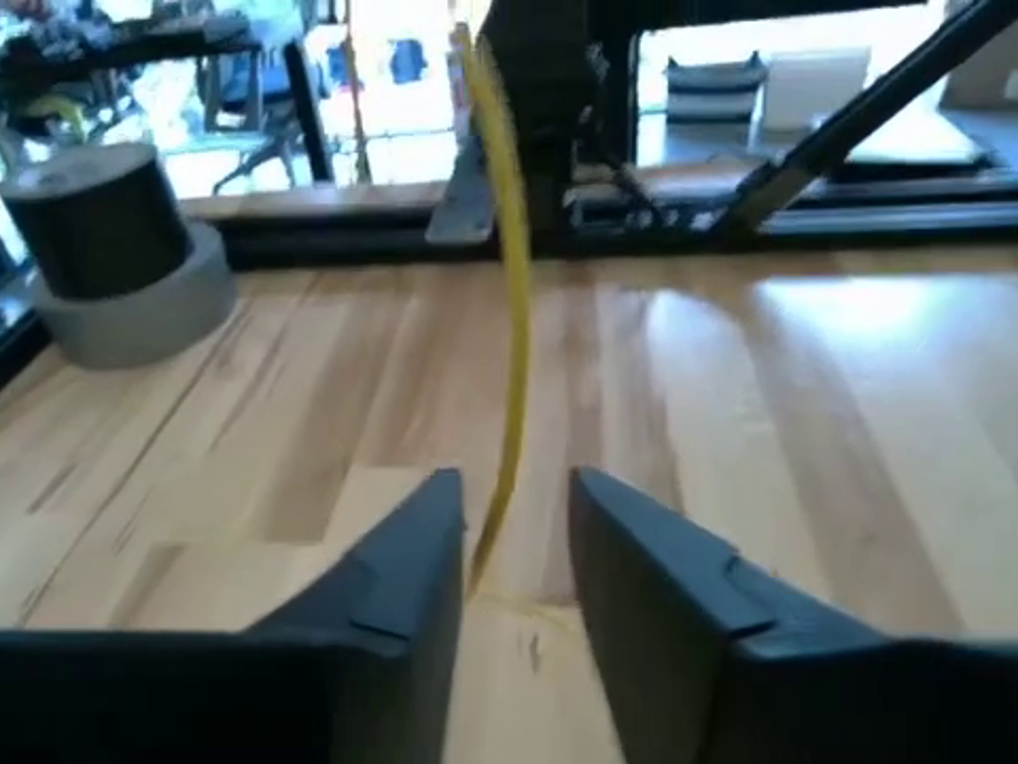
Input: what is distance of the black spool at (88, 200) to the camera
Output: 17.3 in
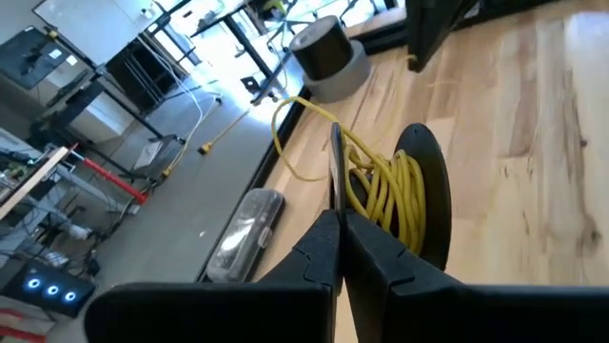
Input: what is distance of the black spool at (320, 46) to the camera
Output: 22.4 in
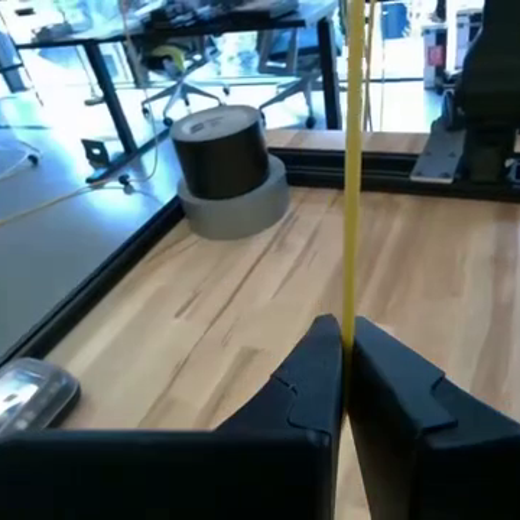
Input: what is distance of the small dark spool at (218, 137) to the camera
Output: 17.8 in
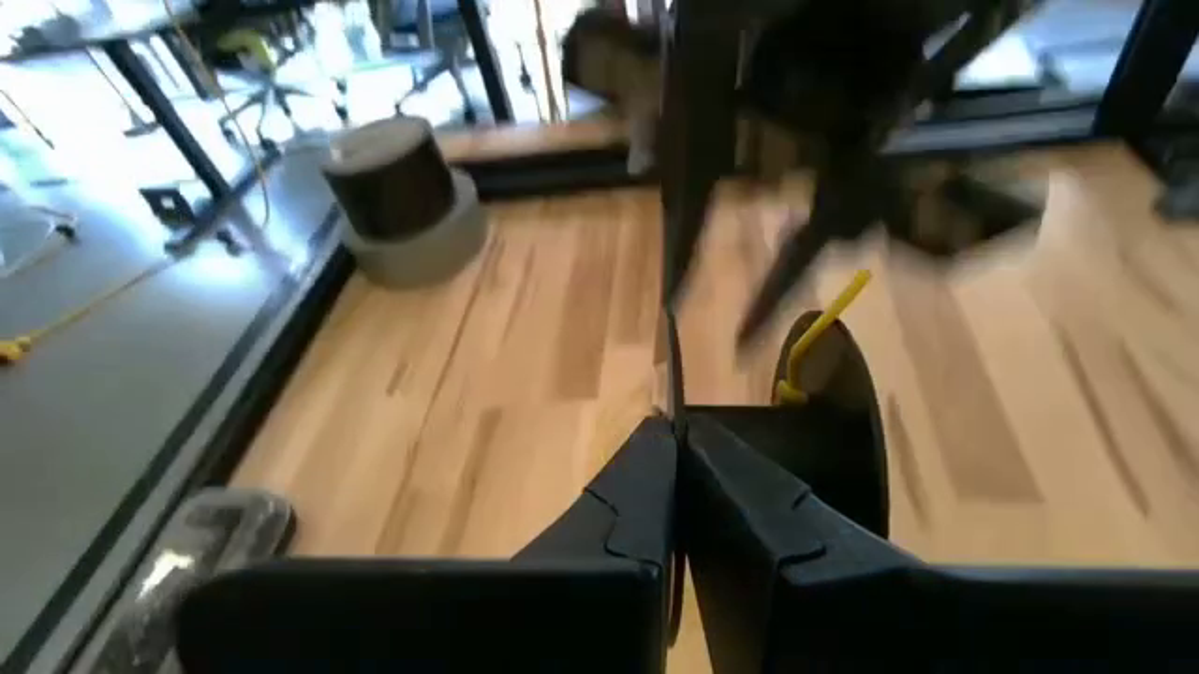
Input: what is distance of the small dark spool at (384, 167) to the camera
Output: 20.8 in
